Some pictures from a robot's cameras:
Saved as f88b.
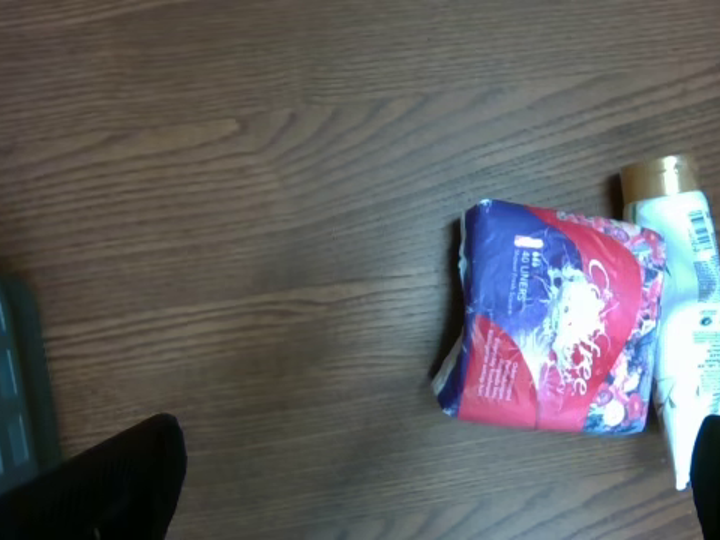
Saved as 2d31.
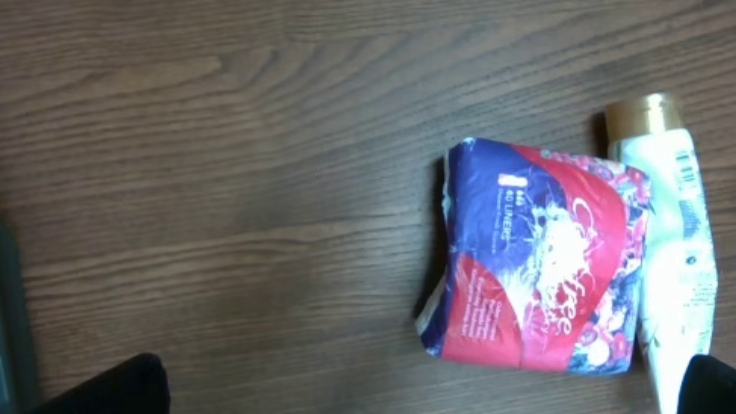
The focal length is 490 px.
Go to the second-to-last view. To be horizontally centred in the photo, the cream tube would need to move left.
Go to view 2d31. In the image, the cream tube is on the right.
